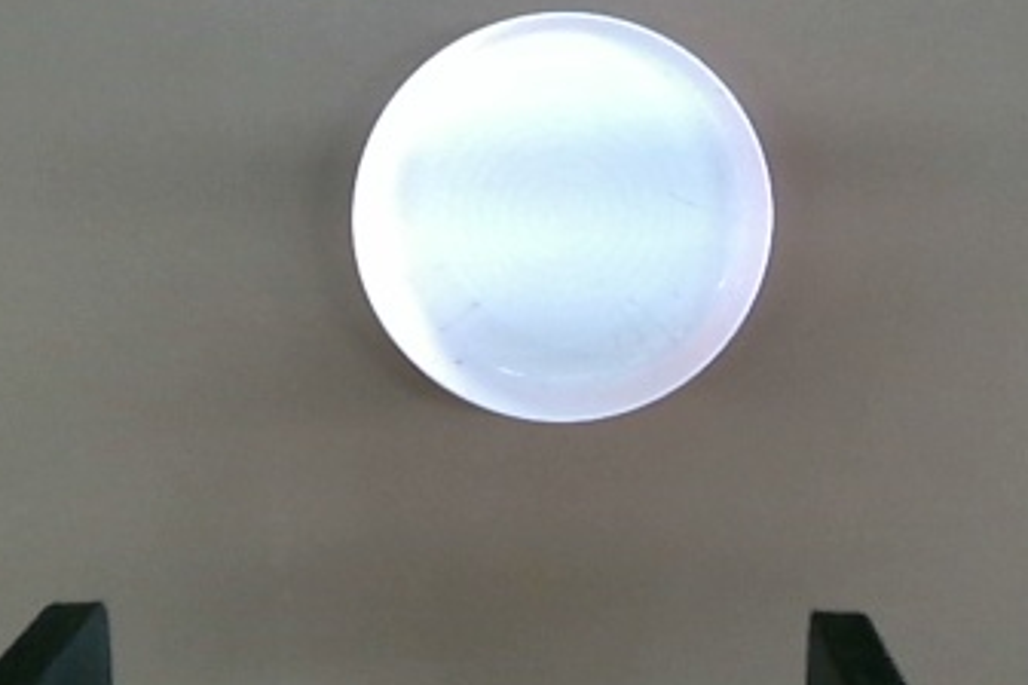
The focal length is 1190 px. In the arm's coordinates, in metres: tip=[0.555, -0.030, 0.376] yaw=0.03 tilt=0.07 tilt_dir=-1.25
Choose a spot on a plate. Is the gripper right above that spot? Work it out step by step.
Plate: pixel (564, 188)
Going straight down, the gripper lands at: (499, 190)
Offset right in the picture ≈ 0.029 m
Offset up in the picture ≈ 0.001 m
Picture right, in the arm's axes = (cos(yaw), sin(yaw)) = (cos(0.03), sin(0.03)) = (1.000, 0.030)
Picture up, in the arm's axes = (-sin(yaw), cos(yaw)) = (-0.030, 1.000)
Move = offset right × picture right + offset up × picture up = 0.029 × (1.000, 0.030) + 0.001 × (-0.030, 1.000) = (0.029, 0.002) m
Target = tip + move = (0.555, -0.030) + (0.029, 0.002) = (0.584, -0.028) m
Distance to move = √(0.029² + 0.002²) = 0.029 m
Lined up (within 0.02 m)? 0.029 ≥ 0.02, so no
